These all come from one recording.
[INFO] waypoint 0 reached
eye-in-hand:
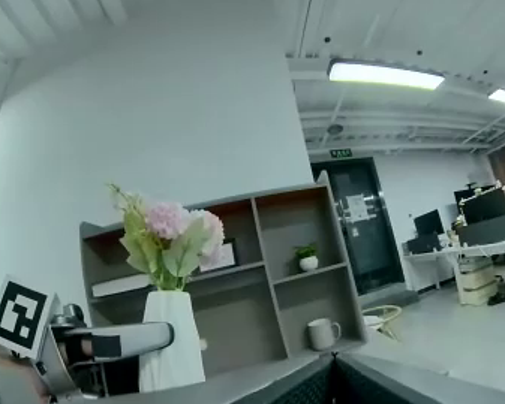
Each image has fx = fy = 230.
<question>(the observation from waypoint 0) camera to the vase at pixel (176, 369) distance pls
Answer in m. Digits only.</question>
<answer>0.194</answer>
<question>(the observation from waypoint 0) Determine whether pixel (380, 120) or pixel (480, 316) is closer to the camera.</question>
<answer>pixel (480, 316)</answer>
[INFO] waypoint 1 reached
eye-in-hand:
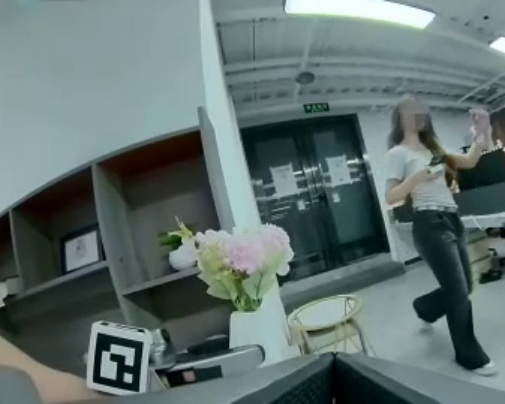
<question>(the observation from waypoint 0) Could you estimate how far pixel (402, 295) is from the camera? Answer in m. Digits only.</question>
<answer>2.731</answer>
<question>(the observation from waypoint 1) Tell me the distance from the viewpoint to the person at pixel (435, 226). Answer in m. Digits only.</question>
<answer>0.855</answer>
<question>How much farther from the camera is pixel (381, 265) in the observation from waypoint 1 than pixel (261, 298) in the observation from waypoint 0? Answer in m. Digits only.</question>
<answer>2.108</answer>
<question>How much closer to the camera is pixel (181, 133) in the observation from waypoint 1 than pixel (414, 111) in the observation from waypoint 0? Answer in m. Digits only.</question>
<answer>2.091</answer>
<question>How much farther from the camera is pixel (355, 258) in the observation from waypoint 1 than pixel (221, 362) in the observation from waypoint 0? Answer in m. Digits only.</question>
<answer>2.345</answer>
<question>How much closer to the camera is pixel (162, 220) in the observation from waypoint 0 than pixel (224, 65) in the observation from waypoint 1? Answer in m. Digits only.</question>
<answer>2.065</answer>
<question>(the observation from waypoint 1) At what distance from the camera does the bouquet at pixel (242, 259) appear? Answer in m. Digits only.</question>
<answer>0.237</answer>
